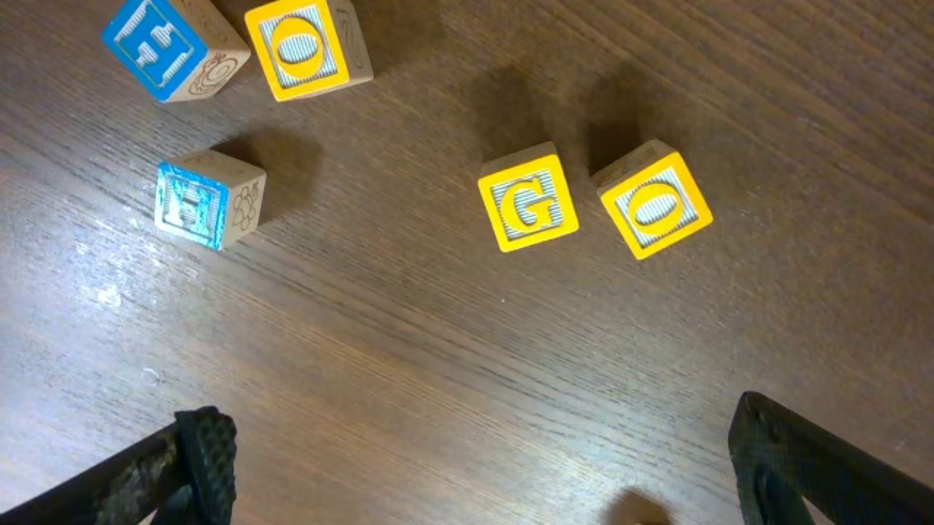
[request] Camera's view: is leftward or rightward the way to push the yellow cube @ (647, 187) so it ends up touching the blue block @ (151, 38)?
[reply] Leftward
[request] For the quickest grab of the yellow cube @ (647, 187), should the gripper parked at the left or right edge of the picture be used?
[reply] Right
